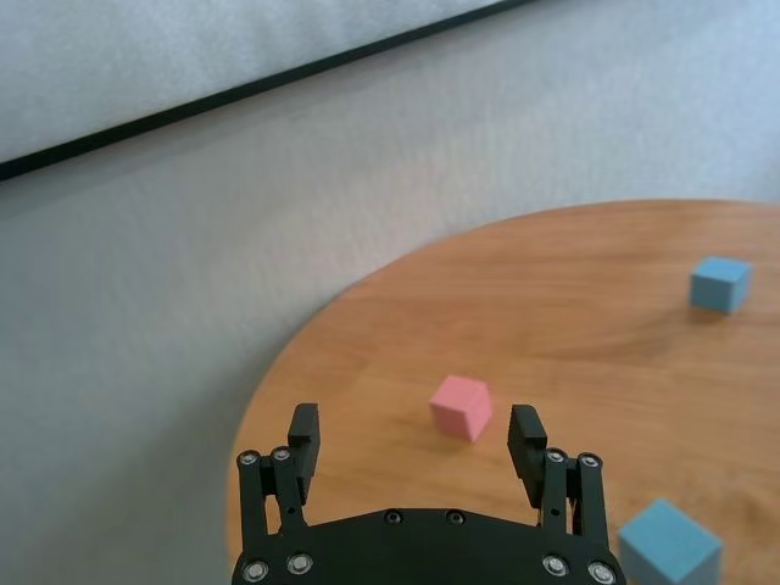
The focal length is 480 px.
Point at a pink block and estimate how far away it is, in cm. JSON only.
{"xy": [461, 407], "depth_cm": 32.0}
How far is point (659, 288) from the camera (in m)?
0.420
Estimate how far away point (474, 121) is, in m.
0.625
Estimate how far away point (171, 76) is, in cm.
41.4
